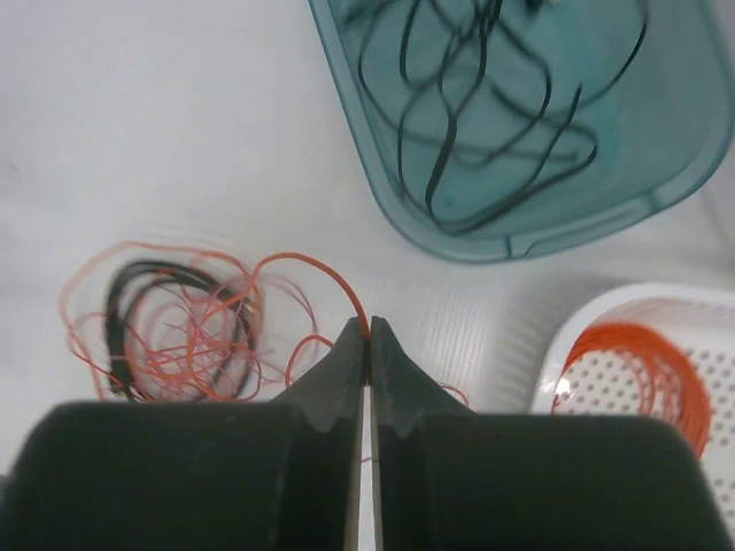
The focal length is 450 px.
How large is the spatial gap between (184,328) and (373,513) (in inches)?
14.44

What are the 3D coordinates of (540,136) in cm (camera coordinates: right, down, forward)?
(14.6, -12.4, 37.9)

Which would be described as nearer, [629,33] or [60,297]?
[629,33]

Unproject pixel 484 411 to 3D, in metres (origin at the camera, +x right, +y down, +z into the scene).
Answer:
(0.095, 0.107, 0.368)

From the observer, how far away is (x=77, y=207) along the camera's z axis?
412mm

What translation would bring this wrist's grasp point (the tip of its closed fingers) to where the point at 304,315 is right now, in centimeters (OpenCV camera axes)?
(-5.4, 1.2, 23.8)

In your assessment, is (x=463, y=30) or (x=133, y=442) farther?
(x=463, y=30)

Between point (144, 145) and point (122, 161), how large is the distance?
25 millimetres

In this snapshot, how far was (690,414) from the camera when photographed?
0.35 metres

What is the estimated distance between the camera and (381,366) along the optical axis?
101 mm

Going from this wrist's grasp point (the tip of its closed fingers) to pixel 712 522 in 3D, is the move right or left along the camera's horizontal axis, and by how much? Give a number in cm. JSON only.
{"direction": "right", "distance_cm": 2.4}

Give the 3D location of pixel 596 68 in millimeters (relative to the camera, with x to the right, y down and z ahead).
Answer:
(192, -180, 375)

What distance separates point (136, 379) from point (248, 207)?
182mm

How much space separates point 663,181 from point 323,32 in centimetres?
25.8

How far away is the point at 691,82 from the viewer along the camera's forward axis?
31.3cm

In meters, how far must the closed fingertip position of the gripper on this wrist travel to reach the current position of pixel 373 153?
0.19

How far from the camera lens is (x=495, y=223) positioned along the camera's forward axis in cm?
37.6

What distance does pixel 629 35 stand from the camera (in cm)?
34.8

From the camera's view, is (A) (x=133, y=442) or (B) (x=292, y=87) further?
(B) (x=292, y=87)

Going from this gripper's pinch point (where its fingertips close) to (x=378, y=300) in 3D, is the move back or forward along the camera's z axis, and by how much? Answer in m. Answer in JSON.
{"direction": "forward", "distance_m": 0.234}

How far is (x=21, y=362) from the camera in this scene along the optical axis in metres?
0.40

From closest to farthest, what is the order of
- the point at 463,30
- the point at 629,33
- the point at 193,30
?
the point at 629,33
the point at 463,30
the point at 193,30

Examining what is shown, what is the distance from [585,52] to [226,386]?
420mm

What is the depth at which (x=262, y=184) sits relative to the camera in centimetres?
39.9

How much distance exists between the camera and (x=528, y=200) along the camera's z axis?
37.5 cm

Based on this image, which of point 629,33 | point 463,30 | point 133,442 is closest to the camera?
point 133,442

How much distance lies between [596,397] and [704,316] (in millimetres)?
99
